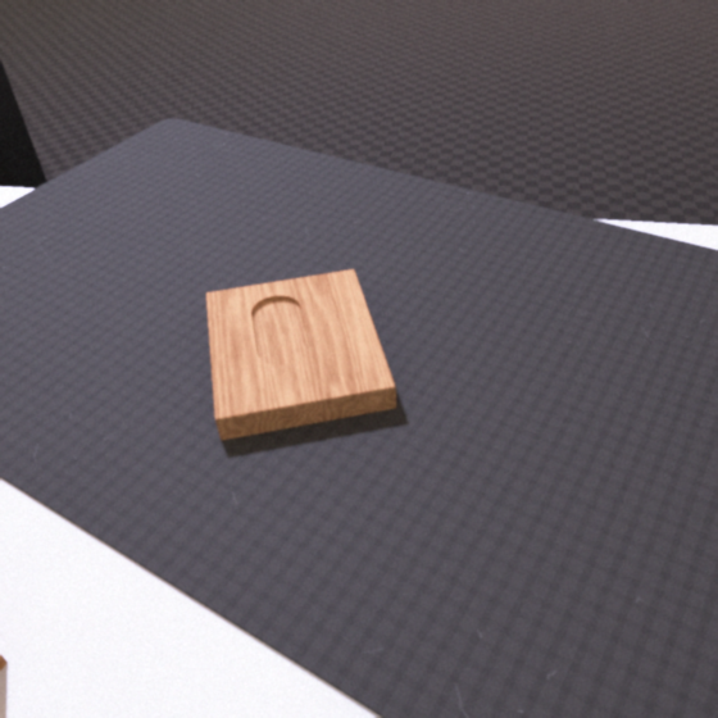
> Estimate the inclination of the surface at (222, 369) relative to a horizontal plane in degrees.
0
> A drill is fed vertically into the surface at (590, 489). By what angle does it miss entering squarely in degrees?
0
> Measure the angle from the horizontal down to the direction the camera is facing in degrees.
42
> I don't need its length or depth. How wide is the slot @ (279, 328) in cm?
2.9
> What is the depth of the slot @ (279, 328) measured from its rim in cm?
0.3
